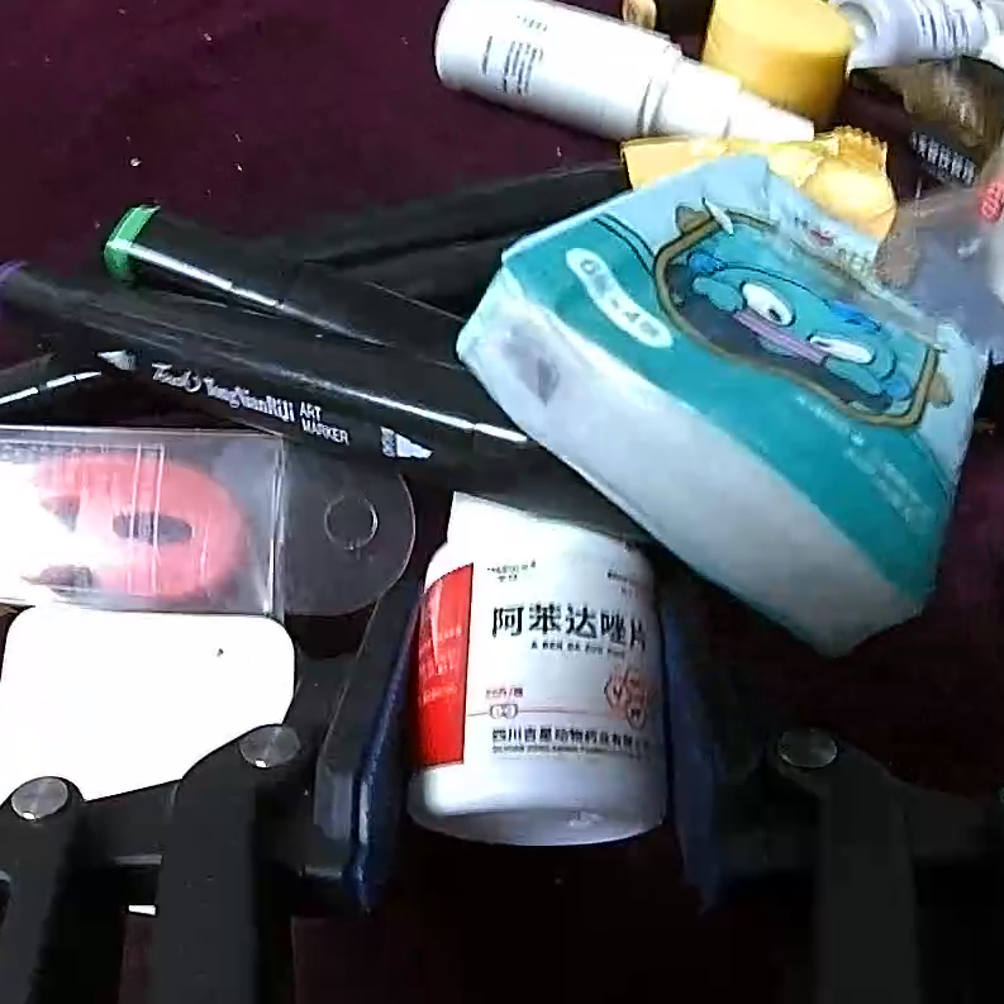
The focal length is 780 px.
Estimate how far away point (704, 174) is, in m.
0.116
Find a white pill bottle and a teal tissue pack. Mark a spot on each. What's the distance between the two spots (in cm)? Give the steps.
White pill bottle: pixel (537, 637), depth ≈ 9.2 cm
Teal tissue pack: pixel (699, 341), depth ≈ 9.3 cm
Offset in the image plane ≈ 4.1 cm
Depth offset = 9.3 - 9.2 = 0.1 cm
Total distance = sqrt(offset in the image plane^2 + depth offset^2) = sqrt(4.1^2 + 0.1^2) = 4.1 cm
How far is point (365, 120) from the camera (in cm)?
19.3
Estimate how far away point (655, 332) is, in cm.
9.3
